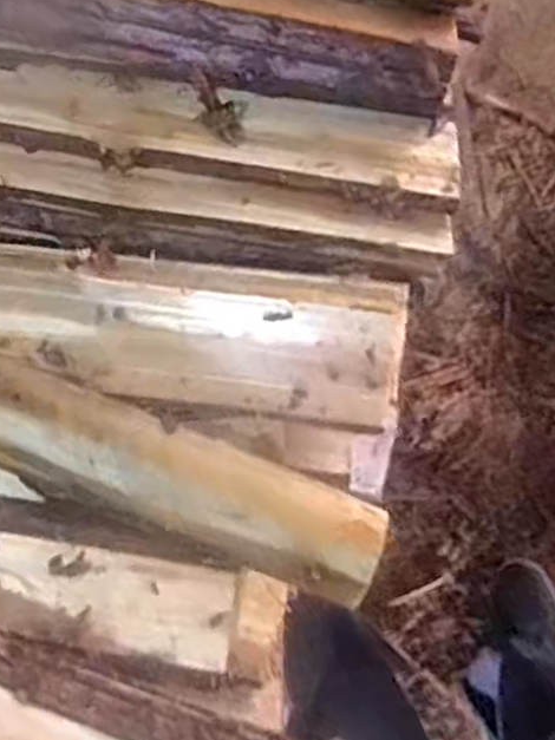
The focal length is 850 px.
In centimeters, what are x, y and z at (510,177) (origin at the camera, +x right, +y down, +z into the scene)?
(36.8, -31.4, 139.6)

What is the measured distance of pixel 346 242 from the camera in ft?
1.67

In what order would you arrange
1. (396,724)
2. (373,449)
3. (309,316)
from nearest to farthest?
1. (309,316)
2. (373,449)
3. (396,724)

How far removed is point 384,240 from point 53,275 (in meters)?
0.19

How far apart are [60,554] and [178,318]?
5.79 inches

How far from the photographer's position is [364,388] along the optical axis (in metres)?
0.48

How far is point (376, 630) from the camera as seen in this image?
135.4cm

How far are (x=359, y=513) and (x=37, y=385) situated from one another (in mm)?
189

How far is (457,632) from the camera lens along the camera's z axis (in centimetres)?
134.3

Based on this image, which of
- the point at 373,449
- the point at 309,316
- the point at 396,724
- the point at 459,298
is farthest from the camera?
the point at 459,298

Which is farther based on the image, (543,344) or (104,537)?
(543,344)

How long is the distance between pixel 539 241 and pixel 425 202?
0.94m

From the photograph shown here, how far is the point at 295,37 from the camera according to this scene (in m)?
0.48

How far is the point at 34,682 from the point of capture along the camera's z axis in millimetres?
435

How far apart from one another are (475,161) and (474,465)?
474 mm

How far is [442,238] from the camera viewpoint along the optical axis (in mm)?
517

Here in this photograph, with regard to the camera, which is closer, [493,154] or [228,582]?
[228,582]

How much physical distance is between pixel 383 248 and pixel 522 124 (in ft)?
3.31

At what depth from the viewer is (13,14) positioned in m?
0.47

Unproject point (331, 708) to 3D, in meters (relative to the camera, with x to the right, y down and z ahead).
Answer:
(0.056, 0.397, 1.114)

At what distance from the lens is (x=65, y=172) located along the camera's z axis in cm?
48.2

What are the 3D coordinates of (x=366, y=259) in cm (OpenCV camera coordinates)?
(5.1, -6.7, 50.9)

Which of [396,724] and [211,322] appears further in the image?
[396,724]
